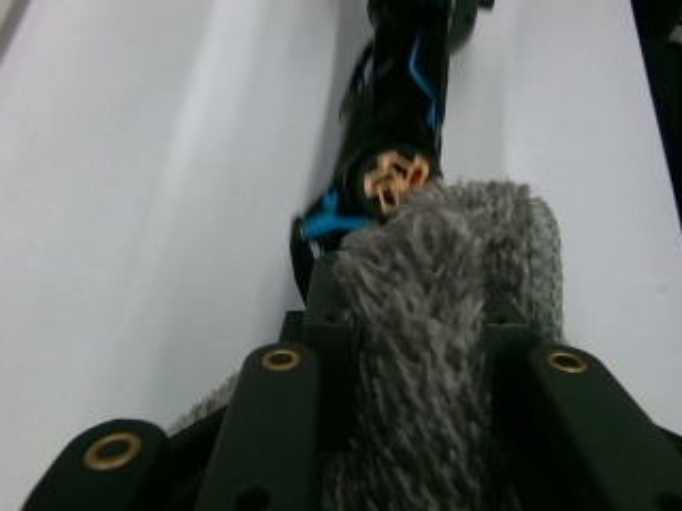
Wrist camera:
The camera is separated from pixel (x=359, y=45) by 218 mm.
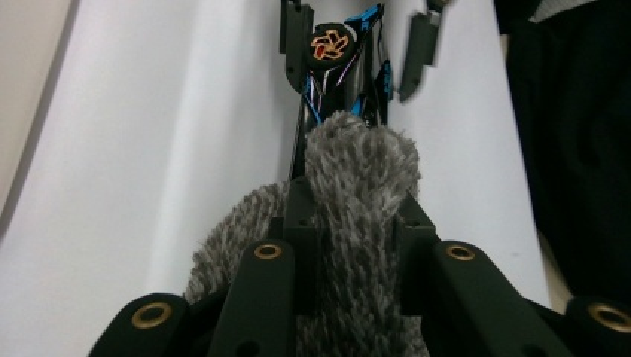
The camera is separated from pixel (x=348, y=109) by 127 mm.
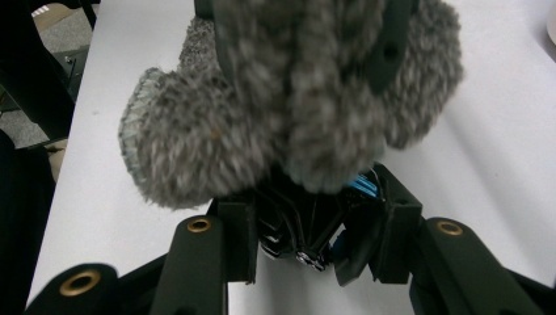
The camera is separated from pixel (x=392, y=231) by 63 mm.
